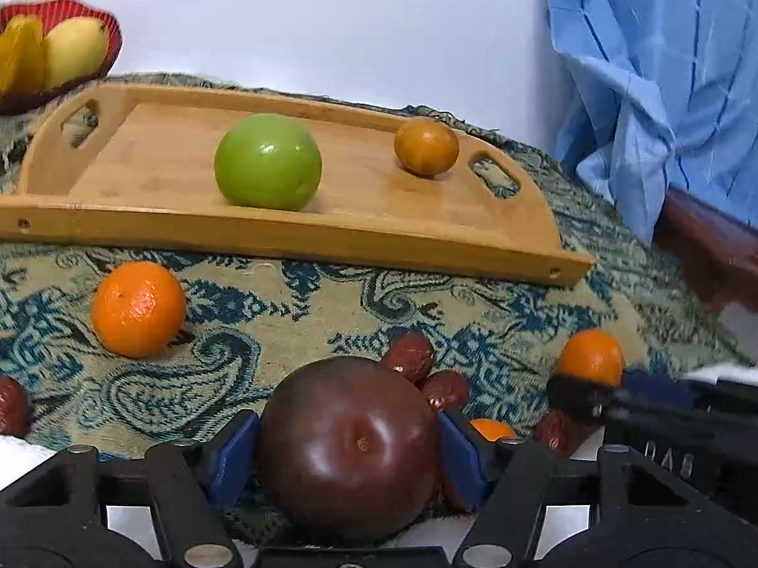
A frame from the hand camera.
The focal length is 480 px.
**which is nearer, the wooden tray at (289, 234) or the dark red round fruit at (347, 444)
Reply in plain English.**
The nearer to the camera, of the wooden tray at (289, 234) and the dark red round fruit at (347, 444), is the dark red round fruit.

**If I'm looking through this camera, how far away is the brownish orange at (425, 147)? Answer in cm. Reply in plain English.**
The brownish orange at (425, 147) is at a depth of 36.2 cm.

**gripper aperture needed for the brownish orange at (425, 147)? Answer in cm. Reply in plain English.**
The brownish orange at (425, 147) is approximately 5.4 cm in width.

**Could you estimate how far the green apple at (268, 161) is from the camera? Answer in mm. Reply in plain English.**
The distance from the camera to the green apple at (268, 161) is 234 mm.

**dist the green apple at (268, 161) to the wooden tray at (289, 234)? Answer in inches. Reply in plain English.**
Taking depth into account, the green apple at (268, 161) and the wooden tray at (289, 234) are 1.6 in apart.

